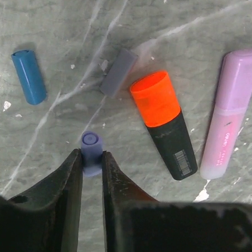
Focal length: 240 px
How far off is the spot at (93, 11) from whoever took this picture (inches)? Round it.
5 in
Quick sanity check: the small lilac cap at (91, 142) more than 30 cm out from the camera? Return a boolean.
false
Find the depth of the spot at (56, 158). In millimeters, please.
181 mm
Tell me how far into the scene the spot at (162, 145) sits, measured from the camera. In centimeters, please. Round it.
19 cm
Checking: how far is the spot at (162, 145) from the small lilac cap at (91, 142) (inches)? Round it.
3 in
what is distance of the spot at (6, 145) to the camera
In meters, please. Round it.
0.16 m
